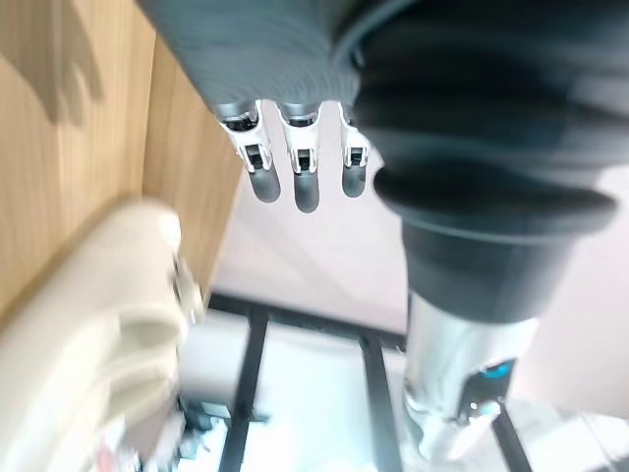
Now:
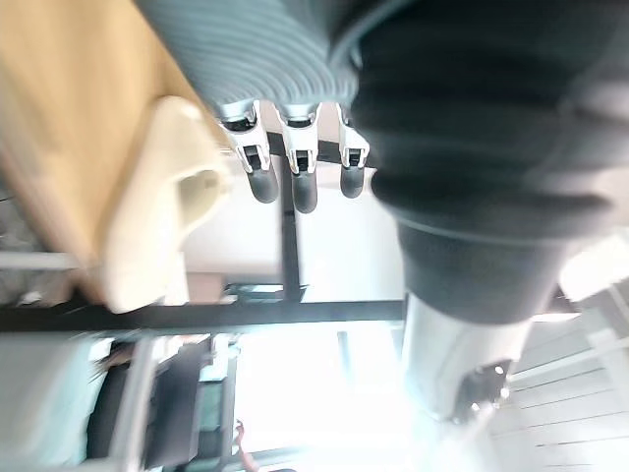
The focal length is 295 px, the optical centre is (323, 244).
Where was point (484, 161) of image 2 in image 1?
on the gripper
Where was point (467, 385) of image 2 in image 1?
on the gripper
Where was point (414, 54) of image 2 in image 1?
on the gripper
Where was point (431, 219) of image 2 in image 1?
on the gripper
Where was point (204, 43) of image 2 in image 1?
on the gripper
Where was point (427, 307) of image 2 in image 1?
on the gripper
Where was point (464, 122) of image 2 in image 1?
on the gripper
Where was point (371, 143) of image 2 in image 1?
on the gripper
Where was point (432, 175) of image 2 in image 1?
on the gripper
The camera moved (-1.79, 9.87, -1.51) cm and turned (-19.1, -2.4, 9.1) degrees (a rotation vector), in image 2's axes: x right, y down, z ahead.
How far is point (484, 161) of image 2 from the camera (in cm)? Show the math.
In image 1: it moves with the camera, so can't triangulate
Depth by eye ≈ 4.9 cm
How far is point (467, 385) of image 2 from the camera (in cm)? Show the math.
In image 1: it moves with the camera, so can't triangulate
Depth by eye ≈ 7.4 cm
